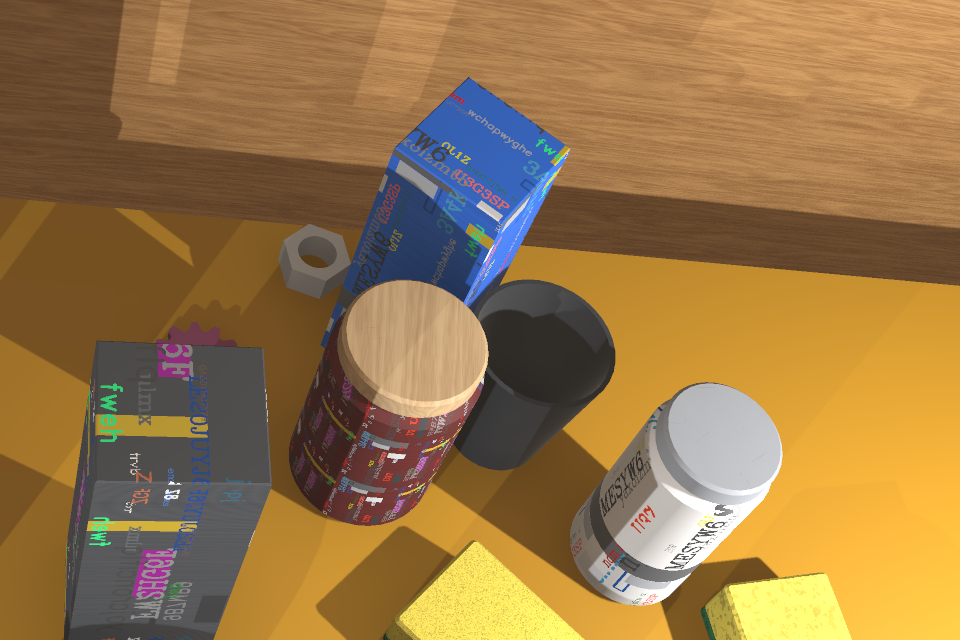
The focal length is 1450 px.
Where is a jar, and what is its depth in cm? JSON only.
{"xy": [675, 493], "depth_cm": 75.9}
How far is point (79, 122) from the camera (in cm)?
108.6
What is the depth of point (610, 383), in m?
0.948
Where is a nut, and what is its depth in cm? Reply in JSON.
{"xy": [320, 248], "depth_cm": 92.9}
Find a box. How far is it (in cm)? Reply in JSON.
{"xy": [455, 200], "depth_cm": 74.9}
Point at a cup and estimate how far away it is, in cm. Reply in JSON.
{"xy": [539, 365], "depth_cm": 89.3}
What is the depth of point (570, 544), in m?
0.865
